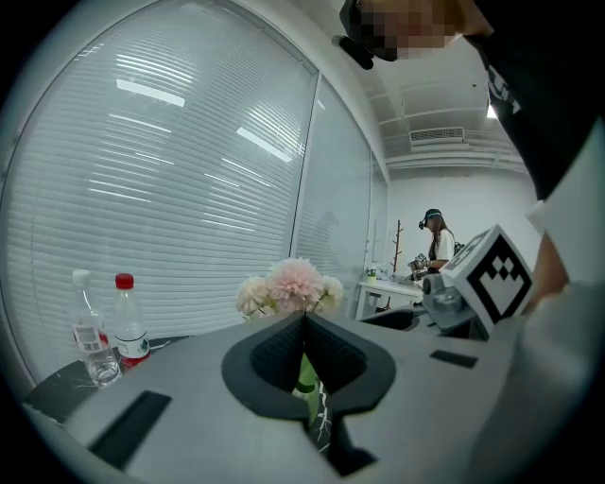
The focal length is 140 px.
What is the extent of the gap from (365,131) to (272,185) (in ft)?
5.24

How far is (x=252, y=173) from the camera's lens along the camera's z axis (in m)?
0.50

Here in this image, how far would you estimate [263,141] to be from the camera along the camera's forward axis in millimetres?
510

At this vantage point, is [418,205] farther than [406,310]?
Yes

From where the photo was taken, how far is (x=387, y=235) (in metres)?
2.35

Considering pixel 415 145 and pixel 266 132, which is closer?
pixel 266 132

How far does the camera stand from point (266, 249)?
1.895 ft

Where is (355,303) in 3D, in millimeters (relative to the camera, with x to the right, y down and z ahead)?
(569, 671, 1408)

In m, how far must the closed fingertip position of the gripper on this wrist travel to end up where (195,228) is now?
0.44

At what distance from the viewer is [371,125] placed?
157.2cm

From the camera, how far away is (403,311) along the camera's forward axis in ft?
0.45

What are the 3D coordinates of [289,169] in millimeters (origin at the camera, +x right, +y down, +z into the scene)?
(-61, -337, 625)

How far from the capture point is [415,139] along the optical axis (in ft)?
5.33

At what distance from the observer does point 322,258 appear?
870 mm

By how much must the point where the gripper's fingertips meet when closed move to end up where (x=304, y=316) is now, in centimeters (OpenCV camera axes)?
(-0.6, 0.3, -0.9)

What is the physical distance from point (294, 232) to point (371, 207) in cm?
130.8

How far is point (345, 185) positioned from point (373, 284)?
1011mm

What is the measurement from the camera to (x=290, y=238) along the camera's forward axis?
0.65 m

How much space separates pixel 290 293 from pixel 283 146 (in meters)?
0.67

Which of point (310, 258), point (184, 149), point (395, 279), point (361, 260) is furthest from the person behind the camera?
point (395, 279)

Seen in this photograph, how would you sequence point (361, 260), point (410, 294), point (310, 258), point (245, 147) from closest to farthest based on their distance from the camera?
point (245, 147), point (310, 258), point (410, 294), point (361, 260)

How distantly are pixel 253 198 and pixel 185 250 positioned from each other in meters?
0.30

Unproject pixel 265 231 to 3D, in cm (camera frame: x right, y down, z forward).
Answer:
(-15.3, -4.3, 56.7)

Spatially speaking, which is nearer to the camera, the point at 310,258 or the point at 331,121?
the point at 310,258

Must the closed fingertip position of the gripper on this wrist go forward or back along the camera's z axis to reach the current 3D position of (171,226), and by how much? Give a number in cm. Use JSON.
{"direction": "forward", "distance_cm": 21.2}

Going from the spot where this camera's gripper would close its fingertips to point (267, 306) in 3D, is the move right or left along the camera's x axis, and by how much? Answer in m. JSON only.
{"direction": "left", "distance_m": 0.047}

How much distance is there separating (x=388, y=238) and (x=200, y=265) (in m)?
2.72
